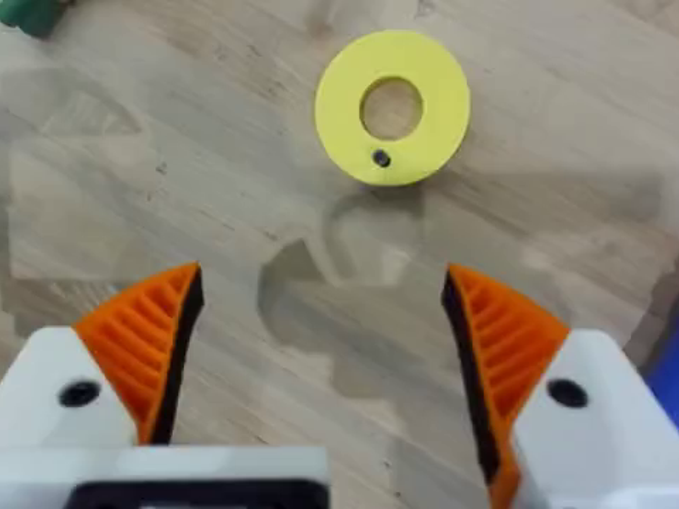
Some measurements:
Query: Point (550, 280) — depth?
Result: 32.1 centimeters
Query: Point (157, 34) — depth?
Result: 32.5 centimeters
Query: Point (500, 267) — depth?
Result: 32.3 centimeters
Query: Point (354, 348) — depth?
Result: 33.9 centimeters
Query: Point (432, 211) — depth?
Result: 32.2 centimeters
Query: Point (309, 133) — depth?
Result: 32.3 centimeters
